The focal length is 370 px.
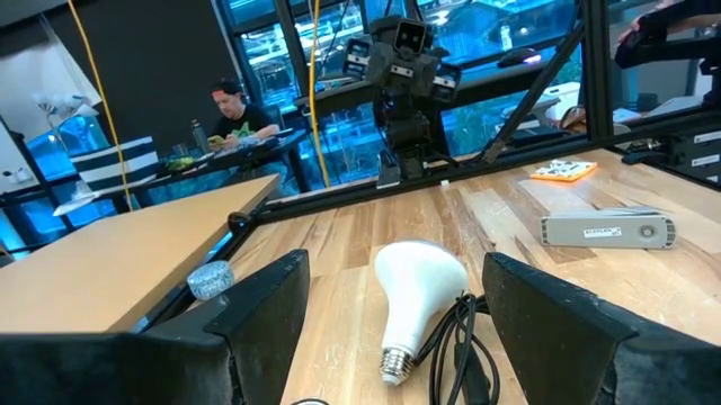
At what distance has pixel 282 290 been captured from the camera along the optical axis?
8.1cm

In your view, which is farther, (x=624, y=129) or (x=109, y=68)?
(x=109, y=68)

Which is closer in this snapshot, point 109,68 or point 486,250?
point 486,250

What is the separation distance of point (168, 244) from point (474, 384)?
691 millimetres

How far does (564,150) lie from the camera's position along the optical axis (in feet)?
2.082

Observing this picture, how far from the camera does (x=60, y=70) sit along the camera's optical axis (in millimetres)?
2109

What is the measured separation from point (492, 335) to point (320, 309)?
192 mm

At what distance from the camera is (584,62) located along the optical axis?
1.919 feet

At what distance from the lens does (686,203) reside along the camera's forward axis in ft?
1.324

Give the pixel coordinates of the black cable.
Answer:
(463,353)

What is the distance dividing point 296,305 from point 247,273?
508 mm

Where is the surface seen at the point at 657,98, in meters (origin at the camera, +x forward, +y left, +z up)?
(1.127, -0.918, 0.340)

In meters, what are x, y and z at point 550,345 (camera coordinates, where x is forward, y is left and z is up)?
(0.073, -0.038, -0.028)

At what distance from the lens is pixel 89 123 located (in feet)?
7.272

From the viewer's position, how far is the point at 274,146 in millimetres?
1844

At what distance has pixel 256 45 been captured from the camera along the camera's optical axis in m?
2.258

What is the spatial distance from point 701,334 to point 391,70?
1.446ft

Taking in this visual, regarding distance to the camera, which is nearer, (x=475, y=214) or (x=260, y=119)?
(x=475, y=214)
